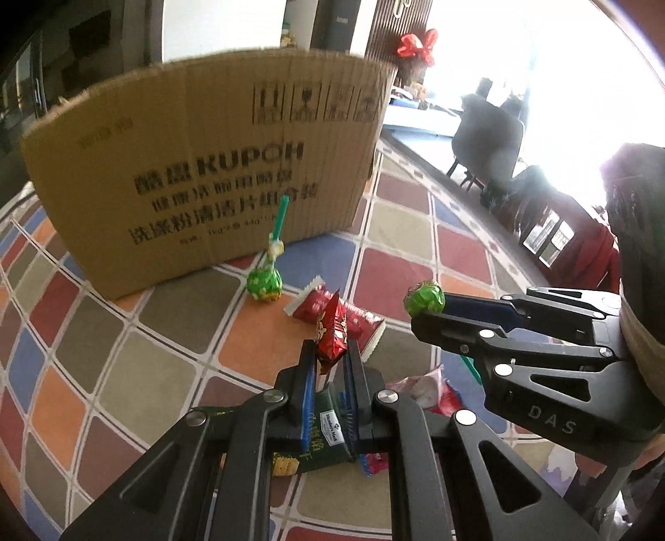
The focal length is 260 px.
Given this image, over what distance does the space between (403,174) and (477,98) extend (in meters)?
1.087

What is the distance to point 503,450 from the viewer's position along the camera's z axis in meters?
0.049

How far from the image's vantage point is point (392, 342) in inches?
7.05

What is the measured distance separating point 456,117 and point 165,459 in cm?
339.7

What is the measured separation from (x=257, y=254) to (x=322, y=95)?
0.134m

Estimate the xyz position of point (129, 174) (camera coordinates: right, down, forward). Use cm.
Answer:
(-10.6, -5.7, 9.5)

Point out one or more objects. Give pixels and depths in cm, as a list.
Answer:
- box (199, 166): 11.7 cm
- red packet (331, 333): 11.4 cm

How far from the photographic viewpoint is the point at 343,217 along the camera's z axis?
0.216m

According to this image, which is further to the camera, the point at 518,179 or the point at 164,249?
the point at 518,179

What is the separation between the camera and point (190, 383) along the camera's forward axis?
13.8 centimetres

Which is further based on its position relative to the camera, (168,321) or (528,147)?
(528,147)

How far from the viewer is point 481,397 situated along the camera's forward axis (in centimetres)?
15.9

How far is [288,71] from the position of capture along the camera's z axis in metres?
0.096

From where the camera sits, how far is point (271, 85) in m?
0.099

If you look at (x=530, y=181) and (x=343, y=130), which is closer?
(x=343, y=130)

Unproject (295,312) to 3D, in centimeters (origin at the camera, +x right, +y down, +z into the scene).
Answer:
(-2.3, 2.0, 17.1)

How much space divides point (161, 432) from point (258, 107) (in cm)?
19.8

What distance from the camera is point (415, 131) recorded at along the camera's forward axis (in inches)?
98.02
